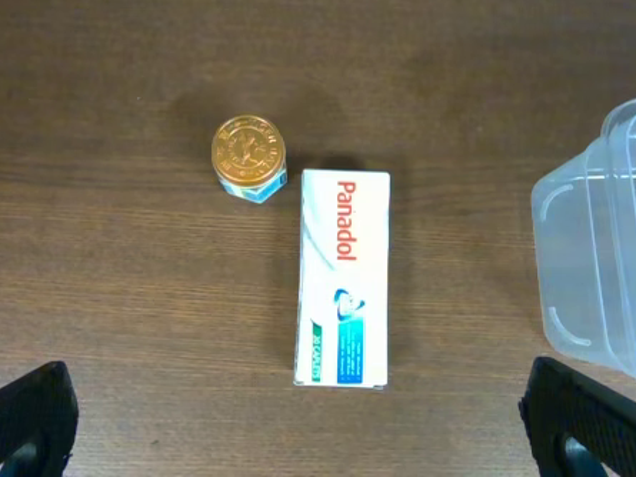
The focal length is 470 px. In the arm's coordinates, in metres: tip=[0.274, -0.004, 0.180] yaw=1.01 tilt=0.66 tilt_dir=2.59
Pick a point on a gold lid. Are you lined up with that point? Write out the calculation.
Gold lid: at (247, 147)
Where the gripper would land, going straight down: (302, 343)
Offset right in the image ~ -0.030 m
Offset up in the image ~ 0.103 m
Image right, in the arm's axes = (cos(yaw), sin(yaw)) = (cos(1.01), sin(1.01)) = (0.532, 0.847)
Image up, in the arm's axes = (-sin(yaw), cos(yaw)) = (-0.847, 0.532)
Move = offset right * image right + offset up * image up = -0.030 * (0.532, 0.847) + 0.103 * (-0.847, 0.532) = (-0.103, 0.029) m
Target = tip + move = (0.274, -0.004) + (-0.103, 0.029) = (0.171, 0.025) m
Distance to move = sqrt((-0.103)**2 + 0.029**2) = 0.107 m
Lined up (within 0.02 m)? 0.107 >= 0.02, so no
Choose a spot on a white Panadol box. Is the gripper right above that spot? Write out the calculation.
White Panadol box: at (342, 322)
Where the gripper would land, going straight down: (302, 343)
Offset right in the image ~ 0.021 m
Offset up in the image ~ 0.011 m
Image right, in the arm's axes = (cos(yaw), sin(yaw)) = (cos(1.01), sin(1.01)) = (0.532, 0.847)
Image up, in the arm's axes = (-sin(yaw), cos(yaw)) = (-0.847, 0.532)
Move = offset right * image right + offset up * image up = 0.021 * (0.532, 0.847) + 0.011 * (-0.847, 0.532) = (0.002, 0.024) m
Target = tip + move = (0.274, -0.004) + (0.002, 0.024) = (0.276, 0.020) m
Distance to move = sqrt(0.002**2 + 0.024**2) = 0.024 m
Lined up (within 0.02 m)? 0.024 >= 0.02, so no
